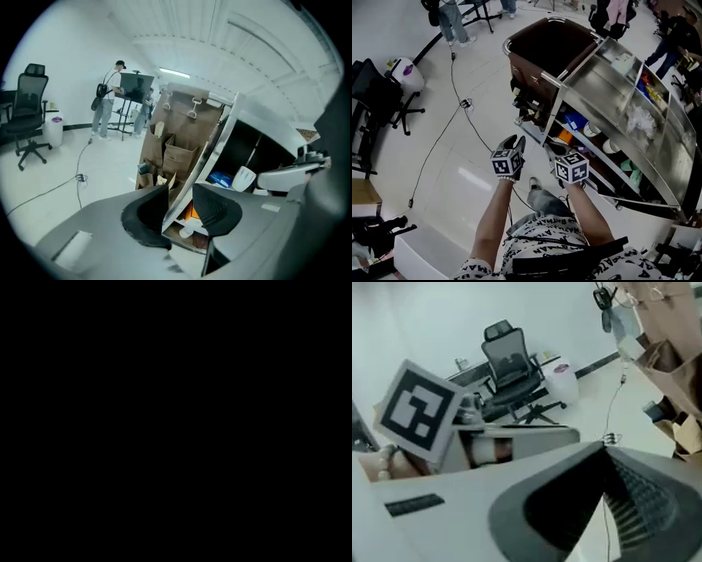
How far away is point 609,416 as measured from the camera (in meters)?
1.527

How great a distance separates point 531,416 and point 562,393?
42.2 centimetres

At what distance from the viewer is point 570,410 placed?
1.956 meters

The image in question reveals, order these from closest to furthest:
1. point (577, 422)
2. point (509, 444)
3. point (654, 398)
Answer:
point (509, 444) → point (654, 398) → point (577, 422)

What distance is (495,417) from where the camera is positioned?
252.5 cm

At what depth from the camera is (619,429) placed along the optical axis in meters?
1.341

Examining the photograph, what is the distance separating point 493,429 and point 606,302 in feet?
6.400

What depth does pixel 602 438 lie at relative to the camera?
1.381m

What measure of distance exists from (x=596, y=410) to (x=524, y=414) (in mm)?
918

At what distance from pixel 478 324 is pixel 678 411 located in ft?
8.034

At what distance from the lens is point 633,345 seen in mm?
270

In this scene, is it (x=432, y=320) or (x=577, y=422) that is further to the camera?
(x=432, y=320)

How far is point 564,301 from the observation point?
203.3 cm

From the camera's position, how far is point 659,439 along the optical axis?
1.036 meters

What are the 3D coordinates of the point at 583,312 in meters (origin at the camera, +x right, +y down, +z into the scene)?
(0.682, -1.454, 2.083)

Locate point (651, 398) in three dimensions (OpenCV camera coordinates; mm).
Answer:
(1073, -146, 1357)

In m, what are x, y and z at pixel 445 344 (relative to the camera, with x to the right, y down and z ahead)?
(-1.121, -0.921, 2.345)

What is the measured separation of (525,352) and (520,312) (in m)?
0.619

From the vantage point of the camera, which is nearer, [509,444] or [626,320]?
[509,444]

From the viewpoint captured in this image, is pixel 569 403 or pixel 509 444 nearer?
pixel 509 444

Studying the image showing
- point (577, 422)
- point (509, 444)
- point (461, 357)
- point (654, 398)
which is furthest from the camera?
point (461, 357)

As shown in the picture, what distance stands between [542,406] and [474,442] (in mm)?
2111

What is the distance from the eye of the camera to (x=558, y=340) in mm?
2266
